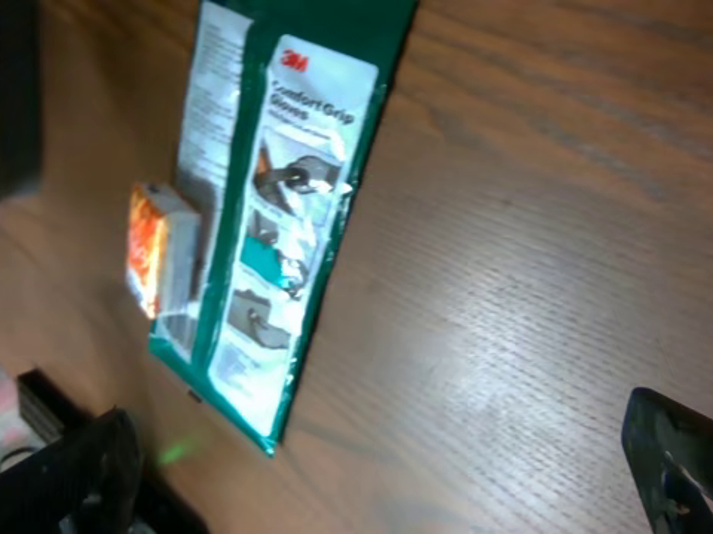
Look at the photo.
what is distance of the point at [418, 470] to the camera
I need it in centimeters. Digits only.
27.2
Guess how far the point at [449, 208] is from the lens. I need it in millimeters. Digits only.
224
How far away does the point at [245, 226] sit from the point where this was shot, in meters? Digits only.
0.288
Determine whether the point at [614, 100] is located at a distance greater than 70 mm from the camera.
Yep.
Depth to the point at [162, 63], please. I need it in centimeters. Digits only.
31.5
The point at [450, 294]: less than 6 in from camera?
Nope.
